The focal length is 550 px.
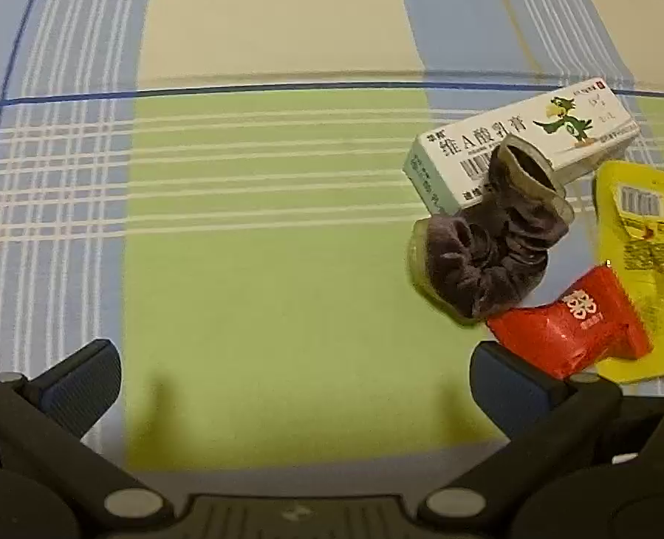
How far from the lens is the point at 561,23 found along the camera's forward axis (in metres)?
0.311

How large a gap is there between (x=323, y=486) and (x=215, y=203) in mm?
126

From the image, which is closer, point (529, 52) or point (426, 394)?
point (426, 394)

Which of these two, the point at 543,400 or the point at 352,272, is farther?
the point at 352,272

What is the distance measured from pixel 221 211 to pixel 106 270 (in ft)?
0.183

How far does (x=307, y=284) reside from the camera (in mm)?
229

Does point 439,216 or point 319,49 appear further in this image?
point 319,49

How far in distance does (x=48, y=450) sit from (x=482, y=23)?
314 mm

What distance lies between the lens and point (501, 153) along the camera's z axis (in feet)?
0.658

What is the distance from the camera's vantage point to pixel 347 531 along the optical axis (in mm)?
60

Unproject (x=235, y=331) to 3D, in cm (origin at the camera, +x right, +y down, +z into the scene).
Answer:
(-3.8, 2.5, 21.7)

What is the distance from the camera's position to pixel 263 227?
23.4 centimetres

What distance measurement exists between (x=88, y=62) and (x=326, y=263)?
16.1 centimetres

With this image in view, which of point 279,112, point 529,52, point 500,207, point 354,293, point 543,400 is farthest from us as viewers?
point 529,52

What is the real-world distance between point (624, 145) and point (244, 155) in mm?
199

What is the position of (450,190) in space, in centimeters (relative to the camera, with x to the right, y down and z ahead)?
(5.0, -3.2, 22.5)

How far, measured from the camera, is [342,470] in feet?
0.667

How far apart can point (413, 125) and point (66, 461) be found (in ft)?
0.760

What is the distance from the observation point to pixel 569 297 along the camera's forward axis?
222mm

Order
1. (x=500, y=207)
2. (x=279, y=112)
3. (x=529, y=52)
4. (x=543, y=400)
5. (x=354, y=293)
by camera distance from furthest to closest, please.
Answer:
(x=529, y=52) > (x=279, y=112) > (x=354, y=293) > (x=500, y=207) > (x=543, y=400)

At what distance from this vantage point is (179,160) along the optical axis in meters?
0.240

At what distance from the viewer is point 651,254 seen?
9.64 inches

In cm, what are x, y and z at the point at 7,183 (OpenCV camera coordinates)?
(-15.0, -3.7, 22.3)
